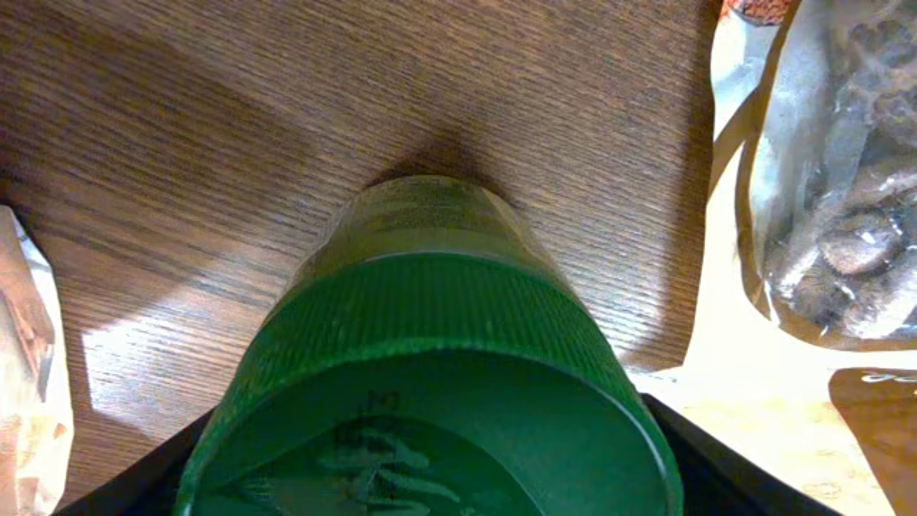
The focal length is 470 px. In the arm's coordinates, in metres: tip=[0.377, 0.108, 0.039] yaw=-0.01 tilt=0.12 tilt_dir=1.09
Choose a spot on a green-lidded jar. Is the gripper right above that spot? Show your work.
Green-lidded jar: pixel (431, 396)
Going straight down, the gripper lands at: (448, 313)
Offset right in the image ≈ -0.004 m
Offset up in the image ≈ 0.034 m (measured in the arm's xy plane; from this camera angle, the point appears below the landing spot)
Image right, in the arm's axes = (cos(yaw), sin(yaw)) = (cos(-0.01), sin(-0.01)) = (1.000, -0.010)
Image up, in the arm's axes = (-sin(yaw), cos(yaw)) = (0.010, 1.000)
Move = offset right * image right + offset up * image up = -0.004 * (1.000, -0.010) + 0.034 * (0.010, 1.000) = (-0.004, 0.034) m
Target = tip + move = (0.377, 0.108) + (-0.004, 0.034) = (0.373, 0.142) m
Distance to move = sqrt((-0.004)^2 + 0.034^2) = 0.034 m
Lined up (within 0.02 m)? 0.034 >= 0.02, so no
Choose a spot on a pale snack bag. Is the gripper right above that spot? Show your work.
Pale snack bag: pixel (36, 413)
Going straight down, the gripper lands at: (448, 313)
Offset right in the image ≈ -0.120 m
Offset up in the image ≈ -0.025 m
Image right, in the arm's axes = (cos(yaw), sin(yaw)) = (cos(-0.01), sin(-0.01)) = (1.000, -0.010)
Image up, in the arm's axes = (-sin(yaw), cos(yaw)) = (0.010, 1.000)
Move = offset right * image right + offset up * image up = -0.120 * (1.000, -0.010) + (-0.025) * (0.010, 1.000) = (-0.120, -0.024) m
Target = tip + move = (0.377, 0.108) + (-0.120, -0.024) = (0.257, 0.084) m
Distance to move = sqrt((-0.120)^2 + (-0.024)^2) = 0.122 m
Lined up (within 0.02 m)? 0.122 >= 0.02, so no
